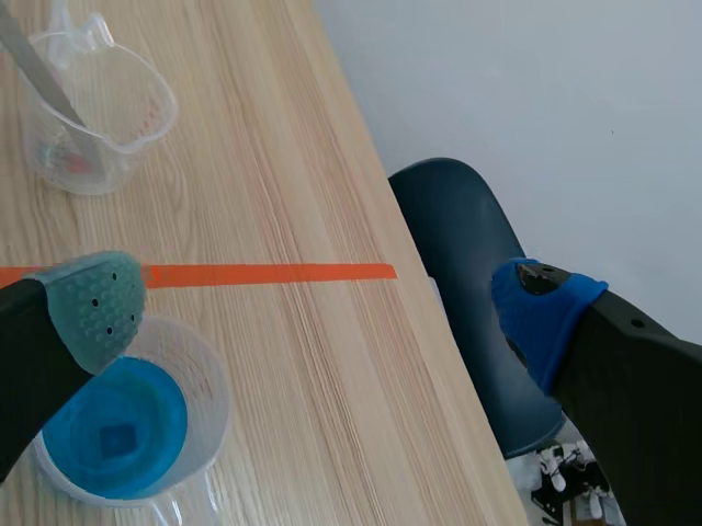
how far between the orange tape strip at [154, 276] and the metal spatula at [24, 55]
0.166 metres.

